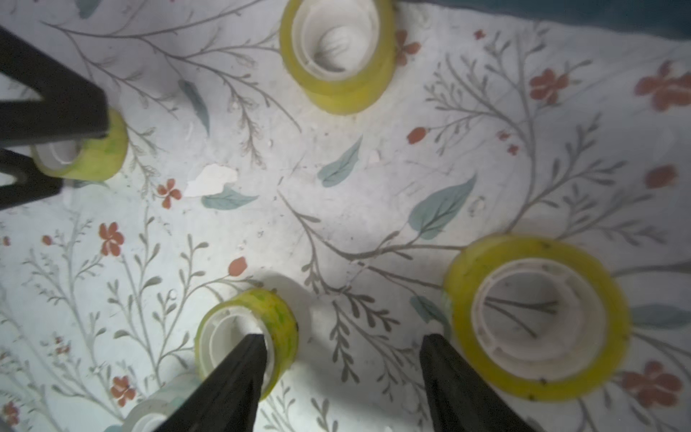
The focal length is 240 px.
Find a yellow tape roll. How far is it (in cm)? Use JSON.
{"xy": [493, 252], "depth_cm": 8.2}
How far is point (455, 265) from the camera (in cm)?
9.6
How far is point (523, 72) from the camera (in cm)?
9.5
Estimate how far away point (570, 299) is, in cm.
8.6
